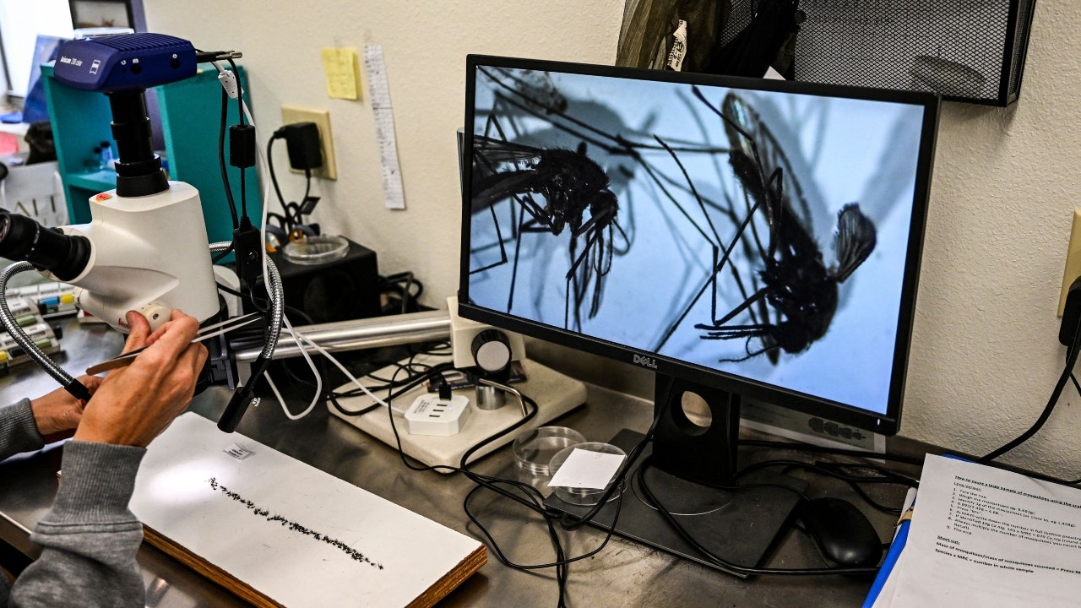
Operator: Is the gap between the camera and the monitor stand smaller than 60 cm? Format: JSON
Robot: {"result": false}
Operator: The metal tweezers or the metal rod seen at (361, 334): which one is nearer the camera? Format: JSON
Robot: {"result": "metal tweezers"}
Operator: I'd like the distance from the camera to the dell monitor. Measure in centimetres. Format: JSON
Robot: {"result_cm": 113.1}
Operator: How far does the camera sit from the surface at (164, 219) (centimetres)? Format: JSON
Robot: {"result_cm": 114.3}
Operator: camera to the surface at (57, 176) distance pls
Measure in centimetres. Format: JSON
Robot: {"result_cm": 196.6}
